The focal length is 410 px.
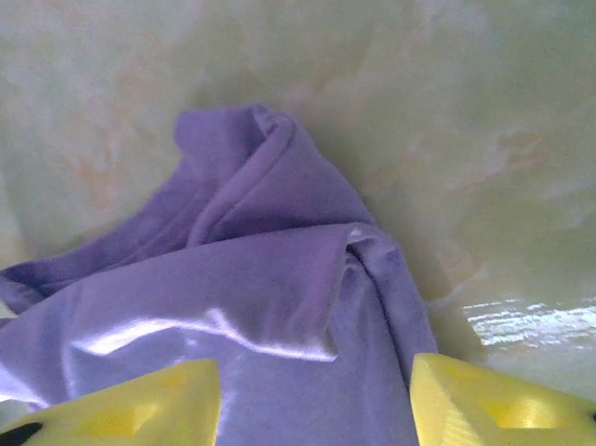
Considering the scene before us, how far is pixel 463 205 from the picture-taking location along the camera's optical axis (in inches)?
4.20

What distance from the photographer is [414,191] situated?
11.1cm

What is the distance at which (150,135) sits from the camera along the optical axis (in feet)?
0.489

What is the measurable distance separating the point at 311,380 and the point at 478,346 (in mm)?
53

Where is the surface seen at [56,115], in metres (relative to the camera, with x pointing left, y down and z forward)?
(0.100, -0.045, 0.169)

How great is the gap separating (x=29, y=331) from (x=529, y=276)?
18.0cm

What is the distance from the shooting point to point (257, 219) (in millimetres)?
124

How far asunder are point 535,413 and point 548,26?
0.258ft

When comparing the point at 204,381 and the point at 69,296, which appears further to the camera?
the point at 69,296

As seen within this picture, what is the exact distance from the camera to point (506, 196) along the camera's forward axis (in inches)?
3.98

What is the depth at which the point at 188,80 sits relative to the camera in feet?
0.437

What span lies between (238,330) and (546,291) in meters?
0.082

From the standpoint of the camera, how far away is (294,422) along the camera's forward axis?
0.465 ft

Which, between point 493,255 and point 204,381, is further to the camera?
point 493,255

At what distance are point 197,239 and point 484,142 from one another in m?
0.091

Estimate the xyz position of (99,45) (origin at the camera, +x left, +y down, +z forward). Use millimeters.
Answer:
(71, -64, 146)

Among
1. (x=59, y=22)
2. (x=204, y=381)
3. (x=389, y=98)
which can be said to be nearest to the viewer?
(x=204, y=381)

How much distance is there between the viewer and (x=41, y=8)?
0.501ft

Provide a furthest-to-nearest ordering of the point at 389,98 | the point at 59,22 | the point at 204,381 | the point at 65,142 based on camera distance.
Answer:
1. the point at 65,142
2. the point at 59,22
3. the point at 389,98
4. the point at 204,381

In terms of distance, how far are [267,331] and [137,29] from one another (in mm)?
108

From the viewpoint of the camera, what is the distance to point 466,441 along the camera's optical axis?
0.062 metres

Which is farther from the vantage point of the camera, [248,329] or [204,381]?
[248,329]

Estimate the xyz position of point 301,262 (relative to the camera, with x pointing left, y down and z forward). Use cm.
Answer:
(-0.1, 1.1, 11.1)
